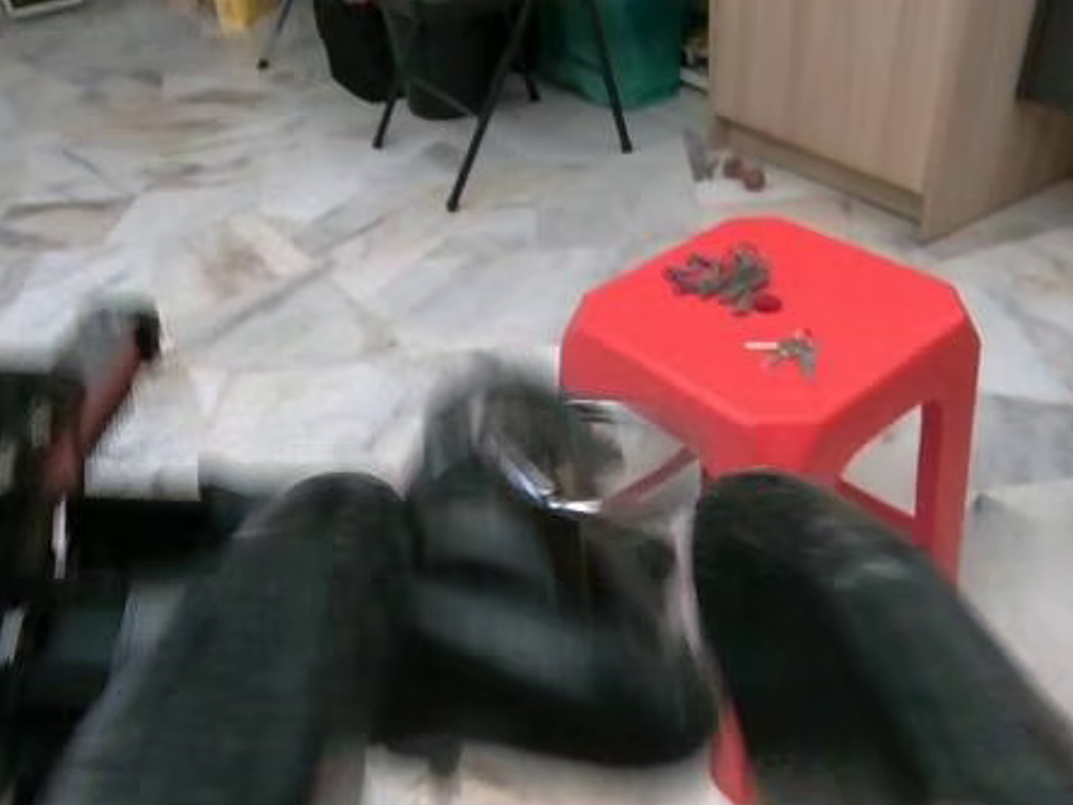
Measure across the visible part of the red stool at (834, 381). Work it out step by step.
True size ~ 36.0 cm
Opposite edges: (605, 285), (970, 439)
Size in the image = sqrt((970 - 605)**2 + (439 - 285)**2) = 396 px
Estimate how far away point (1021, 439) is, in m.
1.298
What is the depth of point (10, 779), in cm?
11.4
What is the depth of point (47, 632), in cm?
12.2
